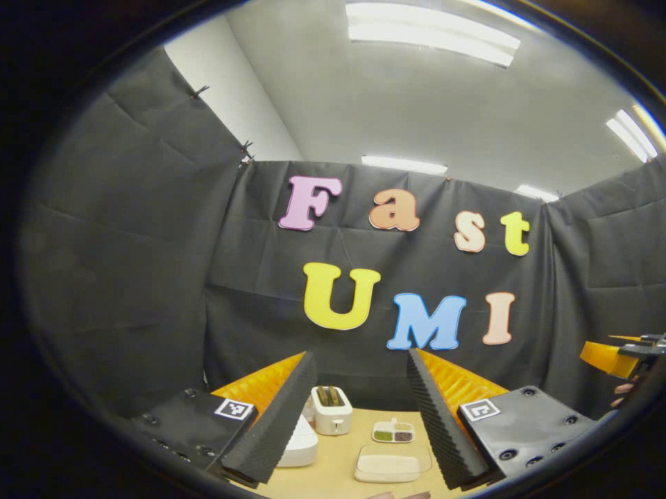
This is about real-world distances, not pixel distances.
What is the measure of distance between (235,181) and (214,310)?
84.8cm

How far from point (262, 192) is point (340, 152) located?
2.19 m

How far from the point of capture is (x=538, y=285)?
0.76 metres

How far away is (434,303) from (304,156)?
318.0cm

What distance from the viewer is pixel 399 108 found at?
1813 mm

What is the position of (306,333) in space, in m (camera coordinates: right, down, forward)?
(-0.124, 0.407, 0.883)

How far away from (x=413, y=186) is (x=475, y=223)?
374 millimetres

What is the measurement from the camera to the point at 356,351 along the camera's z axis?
832 millimetres

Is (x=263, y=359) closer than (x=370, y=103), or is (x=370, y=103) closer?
(x=263, y=359)

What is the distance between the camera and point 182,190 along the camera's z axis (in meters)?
0.83

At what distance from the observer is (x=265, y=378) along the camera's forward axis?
11.0 centimetres

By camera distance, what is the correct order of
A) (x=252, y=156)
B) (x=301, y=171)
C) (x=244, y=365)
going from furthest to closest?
(x=252, y=156)
(x=301, y=171)
(x=244, y=365)

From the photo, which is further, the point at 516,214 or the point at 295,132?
the point at 295,132

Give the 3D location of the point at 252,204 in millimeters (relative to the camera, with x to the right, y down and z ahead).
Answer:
(-439, -275, 1121)

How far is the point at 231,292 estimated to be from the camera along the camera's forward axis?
98.3 centimetres

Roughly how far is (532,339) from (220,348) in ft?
5.21

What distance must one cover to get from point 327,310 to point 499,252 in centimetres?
86.3

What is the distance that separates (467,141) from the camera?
1.96 metres

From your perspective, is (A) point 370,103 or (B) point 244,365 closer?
(B) point 244,365

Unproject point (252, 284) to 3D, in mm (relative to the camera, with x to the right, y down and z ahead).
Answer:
(-380, 183, 982)

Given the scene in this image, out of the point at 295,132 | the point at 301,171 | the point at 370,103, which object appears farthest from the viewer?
the point at 295,132

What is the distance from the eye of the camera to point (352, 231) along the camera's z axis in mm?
982

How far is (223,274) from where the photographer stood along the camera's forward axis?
3.330 feet
